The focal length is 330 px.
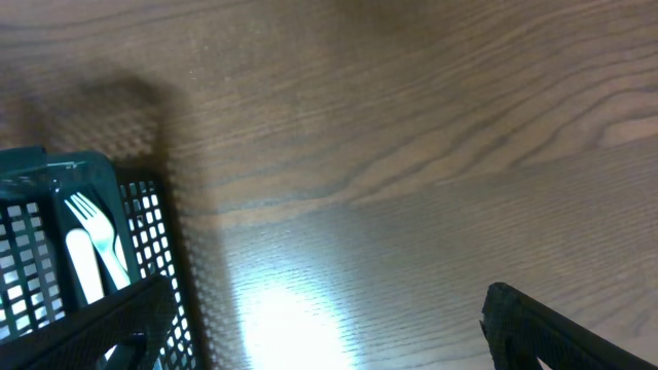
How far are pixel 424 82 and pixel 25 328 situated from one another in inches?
14.88

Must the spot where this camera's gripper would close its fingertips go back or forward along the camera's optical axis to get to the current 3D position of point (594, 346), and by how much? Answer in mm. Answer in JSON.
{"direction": "back", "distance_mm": 34}

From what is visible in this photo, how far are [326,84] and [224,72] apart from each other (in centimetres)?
9.0

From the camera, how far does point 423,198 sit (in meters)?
0.30

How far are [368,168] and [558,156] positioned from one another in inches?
6.61

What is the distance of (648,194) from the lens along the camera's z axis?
0.29 m

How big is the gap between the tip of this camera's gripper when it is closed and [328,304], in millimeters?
227

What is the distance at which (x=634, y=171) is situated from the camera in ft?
0.95

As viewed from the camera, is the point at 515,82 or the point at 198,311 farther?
the point at 198,311

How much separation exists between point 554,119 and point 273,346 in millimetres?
326

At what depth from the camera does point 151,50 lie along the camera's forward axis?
291 millimetres

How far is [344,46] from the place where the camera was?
11.31 inches

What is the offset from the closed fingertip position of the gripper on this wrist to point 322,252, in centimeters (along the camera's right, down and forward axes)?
(-0.3, 2.8, 20.9)

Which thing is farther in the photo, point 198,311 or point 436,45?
point 198,311

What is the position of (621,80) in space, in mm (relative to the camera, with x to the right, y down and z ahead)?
(254, -89, 285)

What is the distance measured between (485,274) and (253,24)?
30.4 cm

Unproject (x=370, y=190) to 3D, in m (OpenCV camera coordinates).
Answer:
(0.040, 0.006, 0.298)

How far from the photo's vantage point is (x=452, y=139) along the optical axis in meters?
0.29

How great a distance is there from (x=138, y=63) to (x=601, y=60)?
402mm

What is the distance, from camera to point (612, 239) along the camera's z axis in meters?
0.30

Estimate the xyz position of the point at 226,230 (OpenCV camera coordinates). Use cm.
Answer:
(-9.0, 4.3, 30.4)

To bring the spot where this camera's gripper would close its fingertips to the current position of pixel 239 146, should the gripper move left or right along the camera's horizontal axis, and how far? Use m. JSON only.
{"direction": "left", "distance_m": 0.077}

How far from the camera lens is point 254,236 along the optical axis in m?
0.30

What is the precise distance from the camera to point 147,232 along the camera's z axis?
0.25 meters
